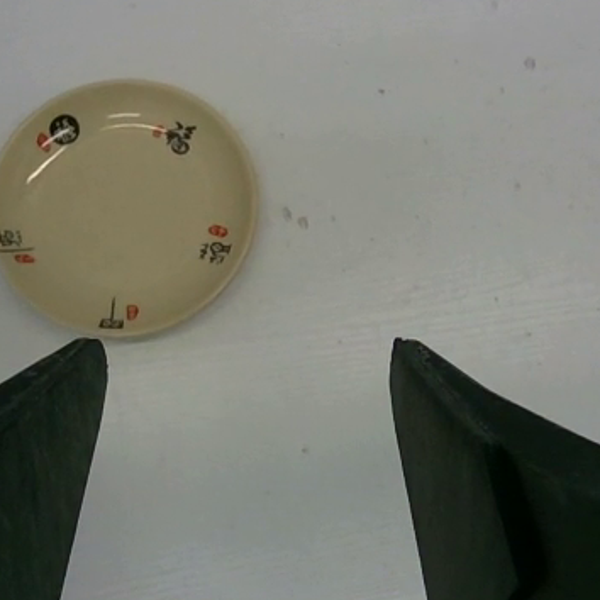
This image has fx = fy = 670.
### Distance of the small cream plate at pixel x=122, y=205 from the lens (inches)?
15.1 inches

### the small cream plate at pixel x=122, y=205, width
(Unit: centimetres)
15.1 centimetres

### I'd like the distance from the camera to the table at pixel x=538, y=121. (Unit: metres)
0.407 metres

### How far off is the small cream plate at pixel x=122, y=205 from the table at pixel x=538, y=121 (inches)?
10.1 inches

